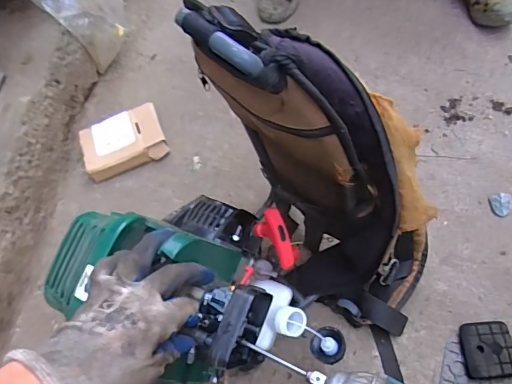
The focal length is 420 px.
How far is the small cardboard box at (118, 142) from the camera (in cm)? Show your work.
Endpoints: (82, 157), (161, 128)
Physical span: about 17.0 cm
Span in the image = sqrt((161 - 82)^2 + (157 - 128)^2) = 84 px
Distance from the camera = focal length * physical span / span in the image = 420 * 17.0 / 84 = 85.0 cm
